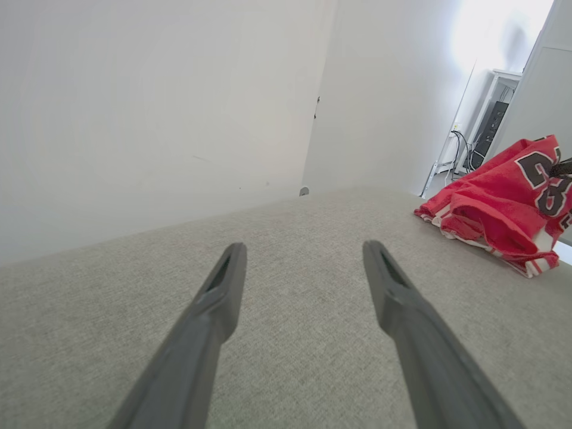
Q1. From the camera's point of view, which is nearer: the spot at (x=222, y=281) or the spot at (x=295, y=358)?
A1. the spot at (x=222, y=281)

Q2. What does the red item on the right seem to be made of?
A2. It seems to be made of fabric.

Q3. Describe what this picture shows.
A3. Two gripper fingers reach over a speckled grey surface with pale walls behind it, and a crumpled red cloth with black and white markings lies at the right.

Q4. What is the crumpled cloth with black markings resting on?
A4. It is resting on the flat grey surface.

Q5. Given the spot at (x=493, y=190) and the spot at (x=11, y=372), return the one farther from the camera.
A5. the spot at (x=493, y=190)

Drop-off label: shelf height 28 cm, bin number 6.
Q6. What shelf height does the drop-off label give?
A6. 28 cm

